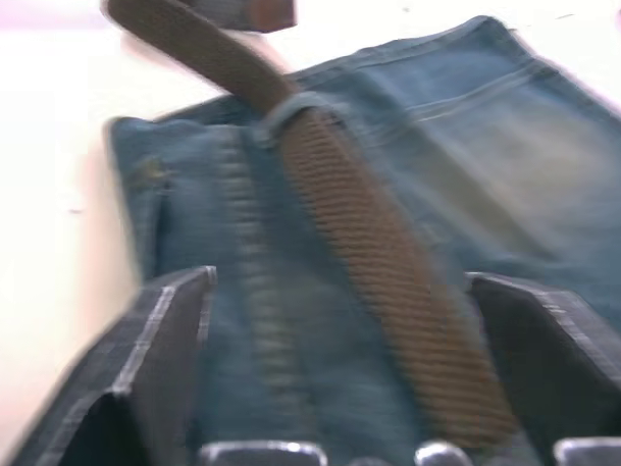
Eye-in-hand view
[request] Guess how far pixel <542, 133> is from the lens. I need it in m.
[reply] About 0.267 metres from the camera.
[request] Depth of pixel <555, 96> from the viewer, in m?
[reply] Maybe 0.293 metres.
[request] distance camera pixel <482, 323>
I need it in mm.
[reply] Estimated at 95 millimetres.
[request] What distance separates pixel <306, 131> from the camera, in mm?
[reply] Roughly 194 millimetres from the viewpoint.
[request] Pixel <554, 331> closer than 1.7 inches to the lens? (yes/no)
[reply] No
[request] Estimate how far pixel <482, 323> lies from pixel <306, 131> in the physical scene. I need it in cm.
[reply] I'd say 13.0 centimetres.
